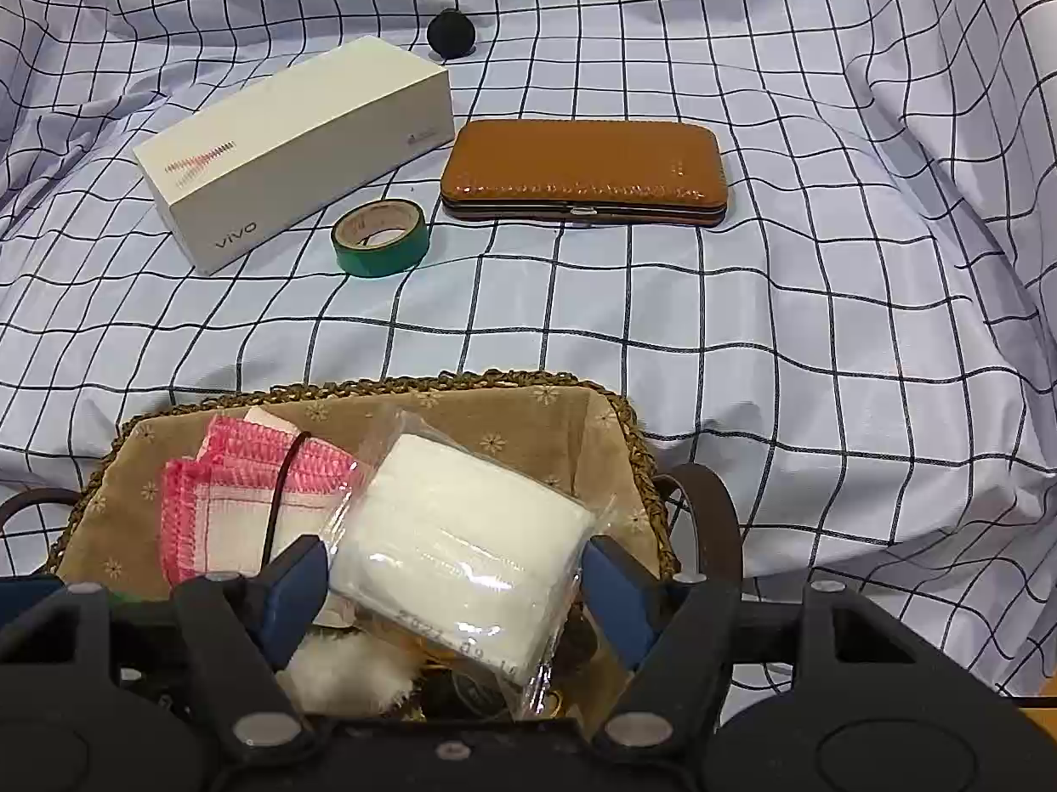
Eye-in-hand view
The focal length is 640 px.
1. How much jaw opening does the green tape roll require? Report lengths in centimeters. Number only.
4.7
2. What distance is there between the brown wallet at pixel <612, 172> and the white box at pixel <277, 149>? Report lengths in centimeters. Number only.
17.7
